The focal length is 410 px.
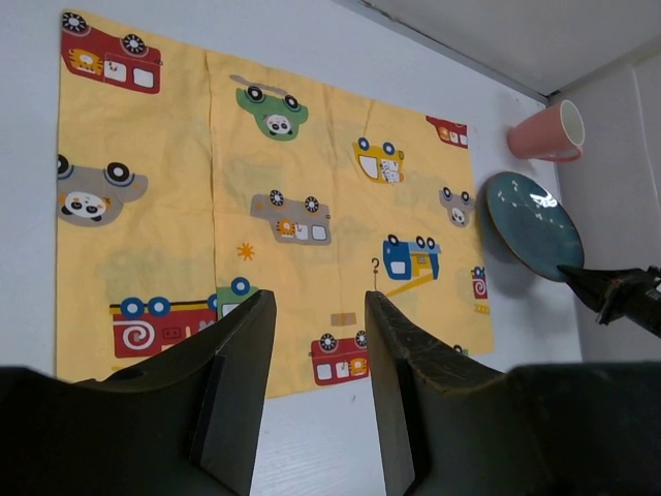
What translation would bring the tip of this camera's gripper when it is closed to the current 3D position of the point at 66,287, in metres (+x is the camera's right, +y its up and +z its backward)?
(-0.208, -0.011, -0.171)

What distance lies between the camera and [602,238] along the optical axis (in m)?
0.816

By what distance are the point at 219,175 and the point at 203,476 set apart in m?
0.368

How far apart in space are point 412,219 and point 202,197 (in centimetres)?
29.1

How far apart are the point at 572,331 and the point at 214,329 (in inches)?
33.41

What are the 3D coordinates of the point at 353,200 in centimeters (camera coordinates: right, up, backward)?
(2.5, 6.6, -50.6)

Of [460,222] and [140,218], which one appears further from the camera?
[460,222]

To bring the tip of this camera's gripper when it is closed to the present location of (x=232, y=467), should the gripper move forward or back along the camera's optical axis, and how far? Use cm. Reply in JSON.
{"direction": "back", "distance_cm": 6.1}

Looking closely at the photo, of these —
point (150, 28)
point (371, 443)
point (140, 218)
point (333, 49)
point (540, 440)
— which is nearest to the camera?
point (540, 440)

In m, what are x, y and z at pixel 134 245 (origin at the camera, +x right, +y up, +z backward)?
(-0.175, 0.007, -0.355)

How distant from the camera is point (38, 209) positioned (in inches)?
12.55

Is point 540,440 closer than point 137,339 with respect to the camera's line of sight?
Yes

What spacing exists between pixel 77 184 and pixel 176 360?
1.056 ft

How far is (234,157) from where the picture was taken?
1.388ft

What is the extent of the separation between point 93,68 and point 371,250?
1.129 feet

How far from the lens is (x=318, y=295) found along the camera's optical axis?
1.494 feet

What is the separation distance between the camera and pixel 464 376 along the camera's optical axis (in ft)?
0.233

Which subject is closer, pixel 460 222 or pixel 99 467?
pixel 99 467

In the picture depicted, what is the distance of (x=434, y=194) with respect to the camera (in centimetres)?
59.8

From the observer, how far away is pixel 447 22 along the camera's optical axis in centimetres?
65.5

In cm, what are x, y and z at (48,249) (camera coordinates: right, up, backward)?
(-22.7, 0.3, -31.8)

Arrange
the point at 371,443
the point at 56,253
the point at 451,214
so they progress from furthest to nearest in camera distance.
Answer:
the point at 451,214 > the point at 371,443 > the point at 56,253

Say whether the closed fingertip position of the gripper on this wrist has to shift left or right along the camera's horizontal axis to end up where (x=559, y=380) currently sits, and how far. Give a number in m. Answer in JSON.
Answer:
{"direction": "right", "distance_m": 0.025}

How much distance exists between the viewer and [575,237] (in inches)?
28.99

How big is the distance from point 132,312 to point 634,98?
0.951 meters

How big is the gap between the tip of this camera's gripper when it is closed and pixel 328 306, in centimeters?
31.5

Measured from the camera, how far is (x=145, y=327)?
0.349 meters
